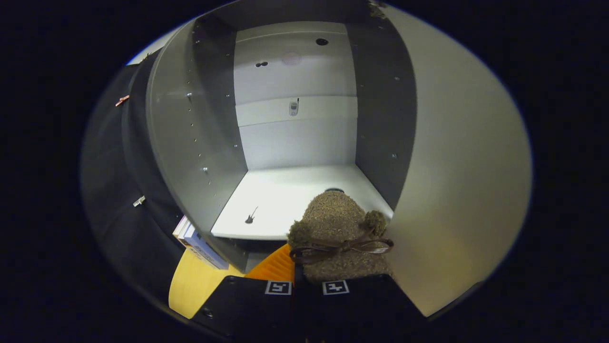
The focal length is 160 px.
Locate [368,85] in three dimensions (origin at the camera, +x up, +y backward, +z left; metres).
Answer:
(0.239, -0.275, -0.138)

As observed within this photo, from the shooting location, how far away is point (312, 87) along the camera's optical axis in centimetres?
35.6

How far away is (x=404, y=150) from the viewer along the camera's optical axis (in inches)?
8.21

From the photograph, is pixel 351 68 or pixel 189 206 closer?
pixel 189 206

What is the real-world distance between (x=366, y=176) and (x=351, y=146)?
0.124 meters

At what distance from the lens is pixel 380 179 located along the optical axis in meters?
0.306

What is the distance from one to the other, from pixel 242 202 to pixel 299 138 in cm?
25.2

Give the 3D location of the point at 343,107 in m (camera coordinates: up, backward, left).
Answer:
(0.225, -0.388, -0.099)

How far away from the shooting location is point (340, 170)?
44.6cm

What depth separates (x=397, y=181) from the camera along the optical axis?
24.0 cm

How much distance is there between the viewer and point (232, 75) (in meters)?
0.306

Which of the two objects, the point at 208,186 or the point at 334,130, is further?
the point at 334,130

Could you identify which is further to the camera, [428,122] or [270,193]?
[270,193]

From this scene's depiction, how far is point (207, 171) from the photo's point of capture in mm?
251

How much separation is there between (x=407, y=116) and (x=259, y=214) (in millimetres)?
320

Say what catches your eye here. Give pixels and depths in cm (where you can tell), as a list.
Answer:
- shoe cabinet [190, 138]: 19.7 cm
- brown fuzzy shoe [332, 224]
- white shelf [281, 195]: 34.0 cm

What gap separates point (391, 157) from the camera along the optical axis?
0.252 meters

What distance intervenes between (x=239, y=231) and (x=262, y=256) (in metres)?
0.199
